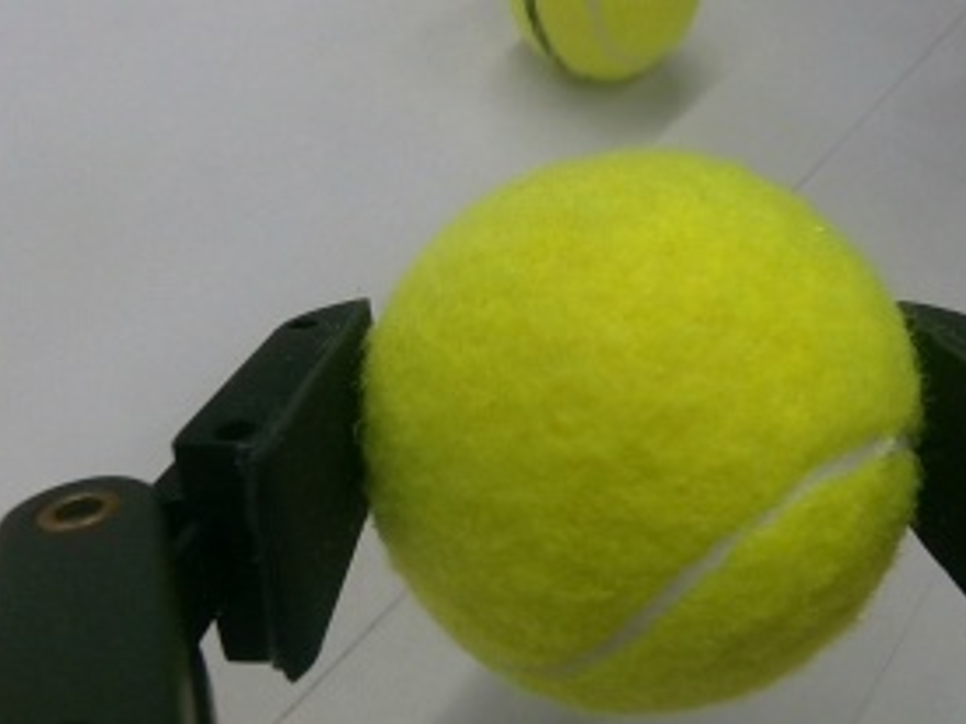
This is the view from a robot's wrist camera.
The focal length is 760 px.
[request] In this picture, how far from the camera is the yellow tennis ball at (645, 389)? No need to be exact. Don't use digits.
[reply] Seventy-six millimetres.
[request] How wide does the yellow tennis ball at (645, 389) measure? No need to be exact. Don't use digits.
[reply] Sixty-six millimetres.
